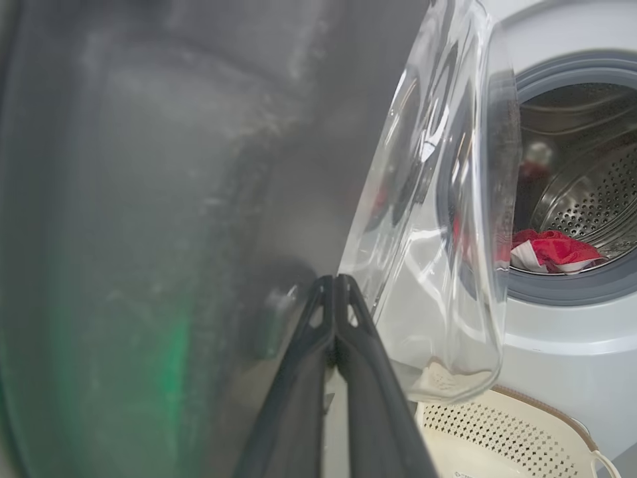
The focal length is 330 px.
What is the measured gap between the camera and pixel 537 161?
26.32 inches

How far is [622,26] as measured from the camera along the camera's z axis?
0.989 feet

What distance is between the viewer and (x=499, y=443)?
55.8 cm

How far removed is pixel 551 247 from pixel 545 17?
326 millimetres

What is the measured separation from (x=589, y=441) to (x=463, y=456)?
0.646ft

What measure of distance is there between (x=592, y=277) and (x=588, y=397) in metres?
0.197

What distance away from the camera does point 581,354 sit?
45.5 cm

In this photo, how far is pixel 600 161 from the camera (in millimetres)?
572

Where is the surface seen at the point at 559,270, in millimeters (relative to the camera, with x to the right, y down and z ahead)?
(381, 50, 494)

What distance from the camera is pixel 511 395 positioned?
0.530m

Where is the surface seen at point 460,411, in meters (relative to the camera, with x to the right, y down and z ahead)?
(0.251, 0.306, 0.566)

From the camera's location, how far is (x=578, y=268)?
1.572 feet

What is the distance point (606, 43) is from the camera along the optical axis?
1.035 feet

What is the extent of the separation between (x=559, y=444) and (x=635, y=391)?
146 millimetres

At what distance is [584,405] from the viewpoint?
48.5 centimetres

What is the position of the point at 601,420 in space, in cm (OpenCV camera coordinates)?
(44.7, 28.9, 48.2)
